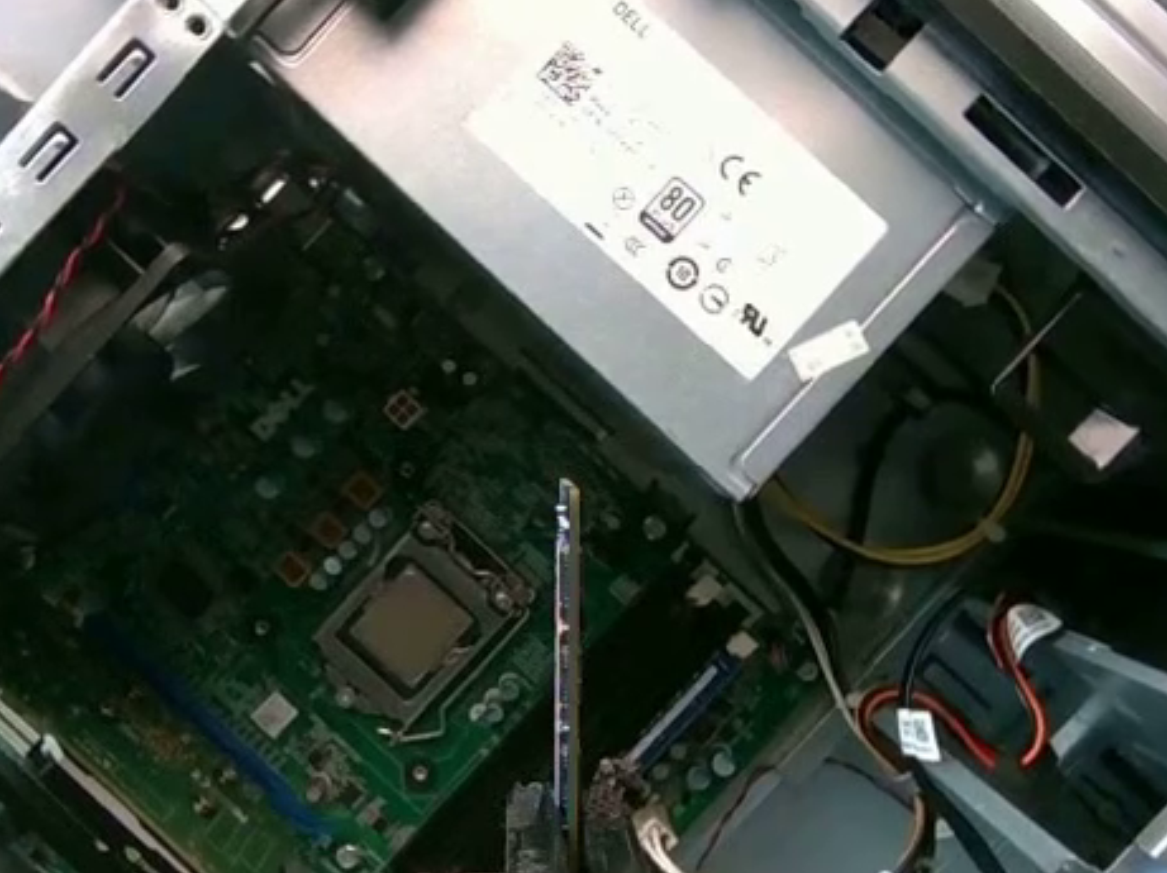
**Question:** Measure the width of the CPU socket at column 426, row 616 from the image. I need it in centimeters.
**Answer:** 6.6 centimeters

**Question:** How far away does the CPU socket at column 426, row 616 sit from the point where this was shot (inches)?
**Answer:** 13.5 inches

